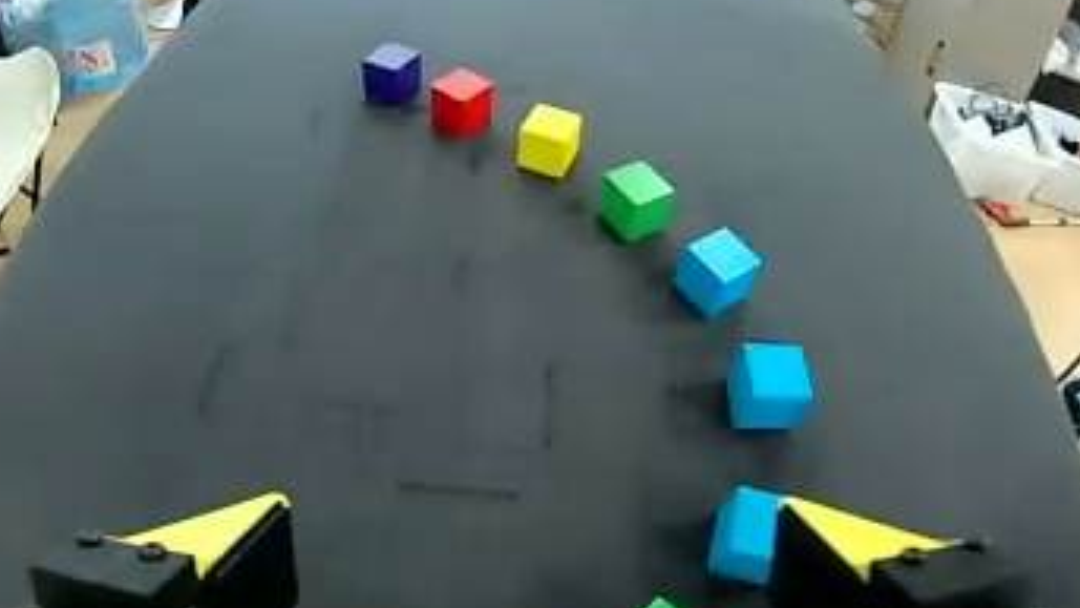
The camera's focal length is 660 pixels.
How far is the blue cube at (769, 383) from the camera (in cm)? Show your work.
Real size ≈ 4.0 cm
Opposite edges: (769, 344), (769, 430)
Size in the image = 430 - 344 = 86 px
Distance from the camera = focal length · real size / size in the image = 660 · 4.0 / 86 = 30.7 cm
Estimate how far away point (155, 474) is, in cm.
25.9
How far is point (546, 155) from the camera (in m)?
0.403
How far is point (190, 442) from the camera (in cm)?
27.3
